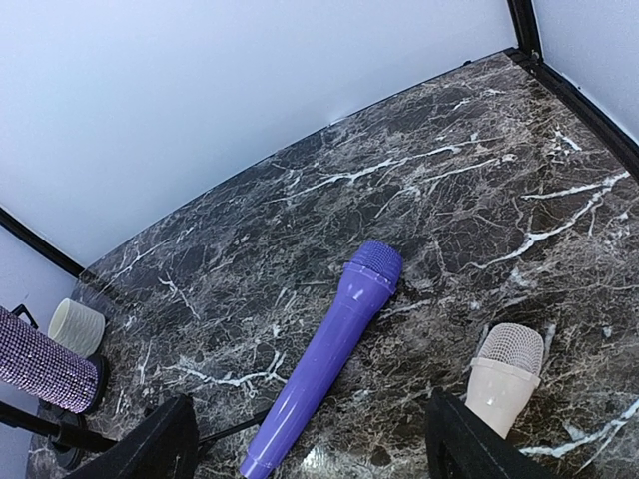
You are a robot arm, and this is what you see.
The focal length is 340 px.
Q: Which side of the jaws is the purple microphone at pixel column 371, row 274 on in the picture, left or right?
A: right
Q: Which vertical direction in the frame gets the beige microphone at pixel column 506, row 366 over to the purple microphone at pixel column 371, row 274?
A: up
Q: To get to the beige microphone at pixel column 506, row 366, must the purple microphone at pixel column 371, row 274 move right or left in the picture?
A: right
Q: Moving the beige microphone at pixel column 506, row 366 so it sits at the purple microphone at pixel column 371, row 274: farther from the camera, or closer to the camera?
A: farther
